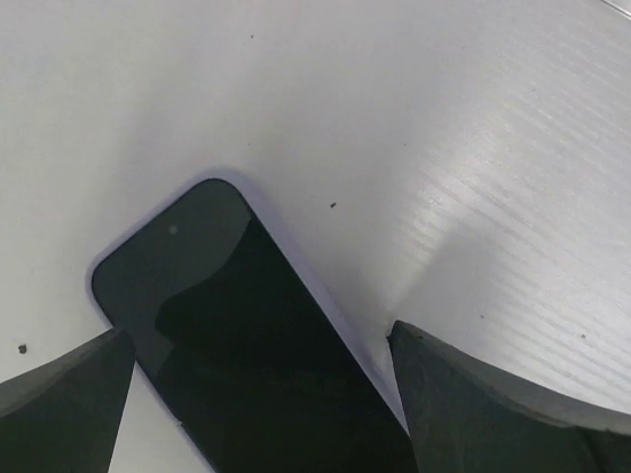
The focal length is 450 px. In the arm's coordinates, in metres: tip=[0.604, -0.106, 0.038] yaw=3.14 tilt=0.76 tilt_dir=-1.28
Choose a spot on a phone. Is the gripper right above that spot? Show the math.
Phone: pixel (253, 379)
Where the gripper would land: (266, 328)
Error right in the picture ≈ -0.006 m
Error up in the picture ≈ -0.019 m
Picture right, in the arm's axes = (cos(yaw), sin(yaw)) = (cos(3.14), sin(3.14)) = (-1.000, 0.002)
Picture up, in the arm's axes = (-sin(yaw), cos(yaw)) = (-0.002, -1.000)
Move = error right × picture right + error up × picture up = -0.006 × (-1.000, 0.002) + (-0.019) × (-0.002, -1.000) = (0.006, 0.019) m
New position = tip + move = (0.604, -0.106) + (0.006, 0.019) = (0.610, -0.087) m
Length of the move = √(0.006² + 0.019²) = 0.01992 m
Lined up (within 0.02 m)? 0.01992 < 0.02, so yes
